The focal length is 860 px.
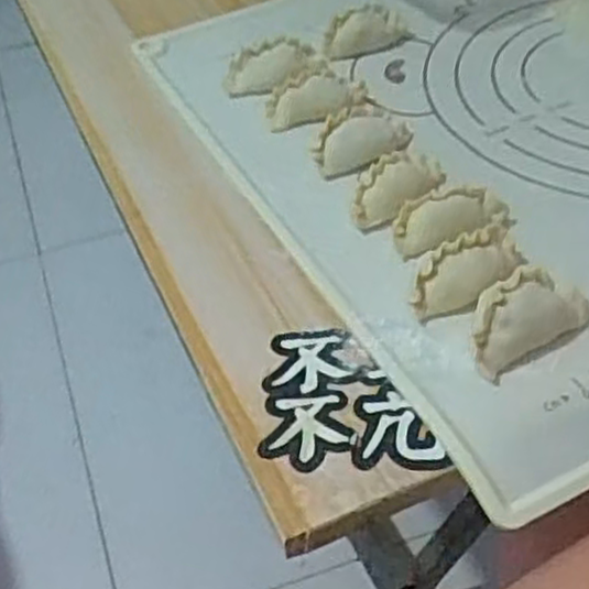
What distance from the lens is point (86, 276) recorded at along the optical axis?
1162mm

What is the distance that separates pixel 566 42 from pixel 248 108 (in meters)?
0.202

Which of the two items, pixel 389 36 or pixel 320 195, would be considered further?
pixel 389 36

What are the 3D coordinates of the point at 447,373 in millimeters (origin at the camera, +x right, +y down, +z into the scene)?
(64, 33, 359)

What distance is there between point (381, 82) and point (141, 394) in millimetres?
587

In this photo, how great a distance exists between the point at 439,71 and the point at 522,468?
28.9cm

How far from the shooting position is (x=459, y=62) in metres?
0.536

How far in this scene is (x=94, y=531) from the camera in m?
0.933

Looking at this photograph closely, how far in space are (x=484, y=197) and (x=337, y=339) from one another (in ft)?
0.345

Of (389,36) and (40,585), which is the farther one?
(40,585)

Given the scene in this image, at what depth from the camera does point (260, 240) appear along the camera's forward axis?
1.398 ft

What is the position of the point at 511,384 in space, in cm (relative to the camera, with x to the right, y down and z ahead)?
(8.8, 3.7, 35.1)

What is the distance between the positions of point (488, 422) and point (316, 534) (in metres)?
0.082

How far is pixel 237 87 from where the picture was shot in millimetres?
514

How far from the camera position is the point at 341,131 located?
0.459m

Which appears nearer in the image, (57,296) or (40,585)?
(40,585)

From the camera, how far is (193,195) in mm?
458

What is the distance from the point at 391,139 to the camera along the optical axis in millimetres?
465

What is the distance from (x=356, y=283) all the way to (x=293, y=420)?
78mm

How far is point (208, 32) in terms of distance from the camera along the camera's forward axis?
0.575 metres

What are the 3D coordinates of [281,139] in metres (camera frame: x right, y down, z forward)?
(-0.007, -0.086, 0.478)

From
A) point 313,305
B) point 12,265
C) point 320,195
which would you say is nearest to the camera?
point 313,305

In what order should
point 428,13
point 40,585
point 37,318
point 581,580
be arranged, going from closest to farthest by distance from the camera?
point 581,580 → point 428,13 → point 40,585 → point 37,318
